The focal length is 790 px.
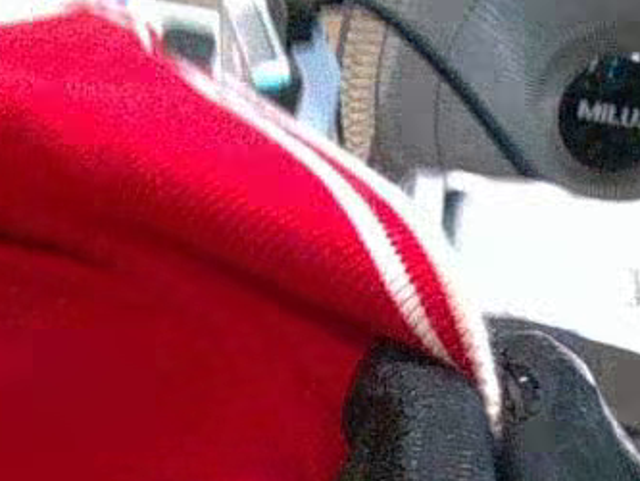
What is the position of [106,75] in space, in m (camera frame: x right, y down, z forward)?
(-0.026, -0.020, 0.101)

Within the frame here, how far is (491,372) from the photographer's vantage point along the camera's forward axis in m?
0.07

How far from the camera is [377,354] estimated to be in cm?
7.8

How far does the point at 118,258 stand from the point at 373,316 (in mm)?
44

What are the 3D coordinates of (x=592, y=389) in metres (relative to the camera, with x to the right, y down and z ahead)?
(0.027, 0.015, 0.073)

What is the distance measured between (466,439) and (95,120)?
5.7cm

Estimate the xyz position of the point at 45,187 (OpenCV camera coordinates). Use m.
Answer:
(-0.034, -0.006, 0.103)

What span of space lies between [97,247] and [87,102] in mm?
22

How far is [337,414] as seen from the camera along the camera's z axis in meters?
0.10

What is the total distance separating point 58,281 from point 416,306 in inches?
2.47

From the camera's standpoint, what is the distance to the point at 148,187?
9.1cm

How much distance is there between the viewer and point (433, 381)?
0.235 ft

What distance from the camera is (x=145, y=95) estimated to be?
9.6 cm

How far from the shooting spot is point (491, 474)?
6.5 cm

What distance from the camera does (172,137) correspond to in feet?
0.30

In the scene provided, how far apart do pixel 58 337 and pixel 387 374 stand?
0.220ft

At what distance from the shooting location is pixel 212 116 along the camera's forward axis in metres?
0.09
